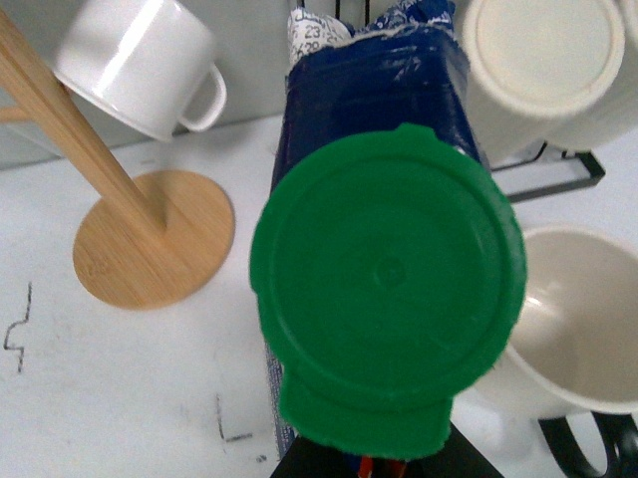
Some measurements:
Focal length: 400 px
Does the green cap stretch wider than 1.8 centimeters?
A: No
B: Yes
B
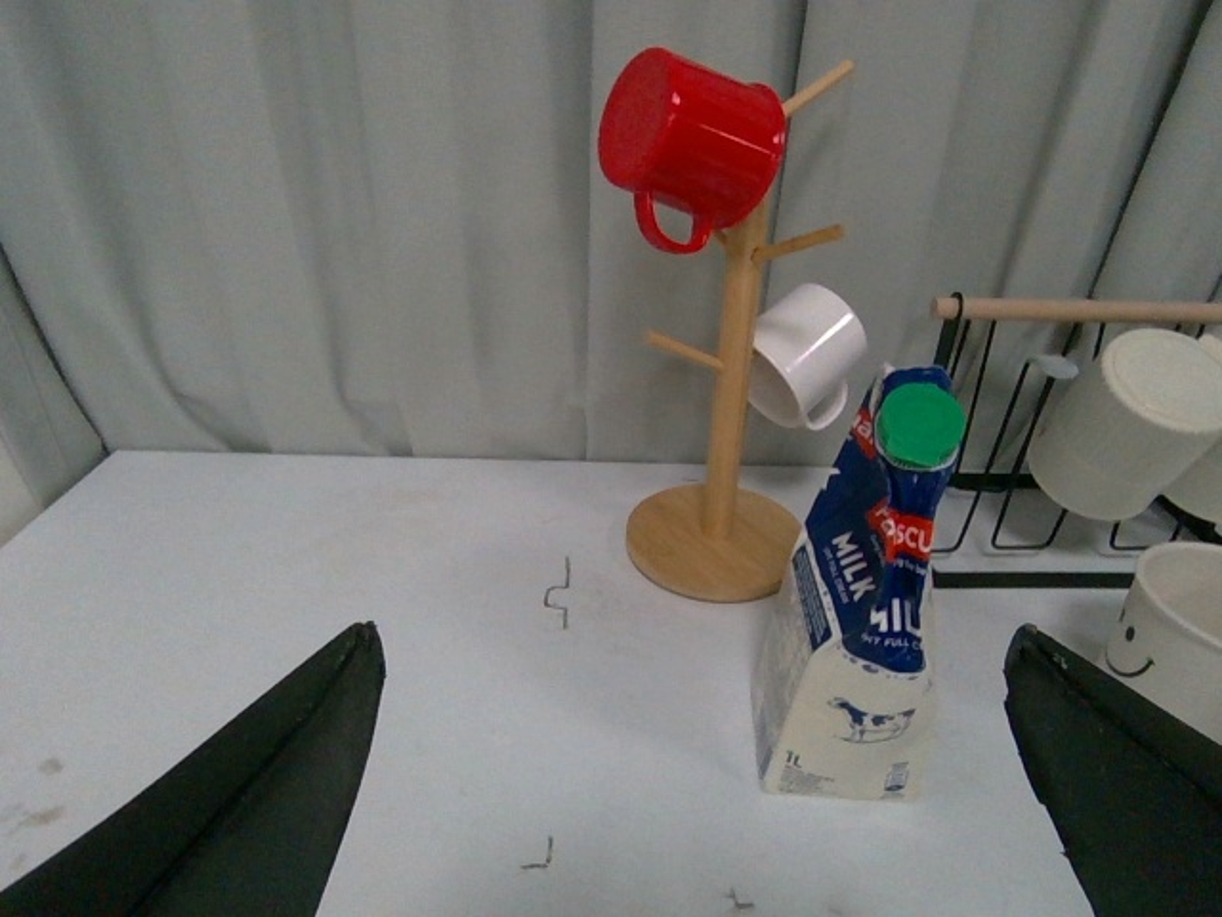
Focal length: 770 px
Does the cup near 690,134 stretch wider than 4 centimeters?
A: No
B: Yes
B
